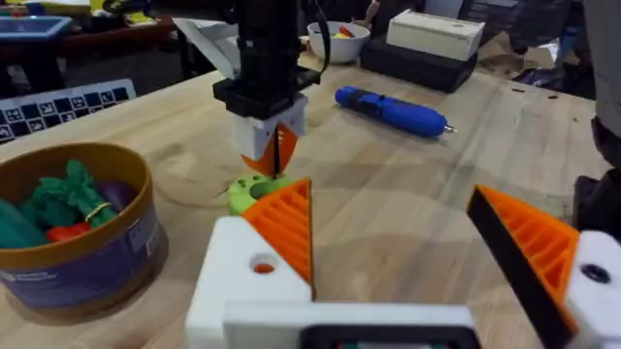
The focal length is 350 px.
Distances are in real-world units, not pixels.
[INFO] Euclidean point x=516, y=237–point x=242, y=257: 12 centimetres.
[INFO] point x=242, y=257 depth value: 14 centimetres.
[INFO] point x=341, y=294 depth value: 33 centimetres.
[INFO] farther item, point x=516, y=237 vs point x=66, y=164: Point x=66, y=164.
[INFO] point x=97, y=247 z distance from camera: 26 centimetres.
